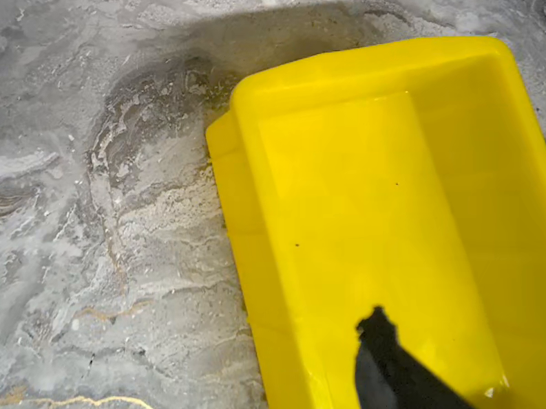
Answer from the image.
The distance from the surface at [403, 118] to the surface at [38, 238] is 261mm.
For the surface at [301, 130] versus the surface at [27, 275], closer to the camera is the surface at [27, 275].
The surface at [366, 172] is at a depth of 344mm.
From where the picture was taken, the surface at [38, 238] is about 252mm away.
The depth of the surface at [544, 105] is 411mm.
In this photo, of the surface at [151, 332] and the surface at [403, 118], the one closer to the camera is the surface at [151, 332].
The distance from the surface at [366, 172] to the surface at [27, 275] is 228mm.
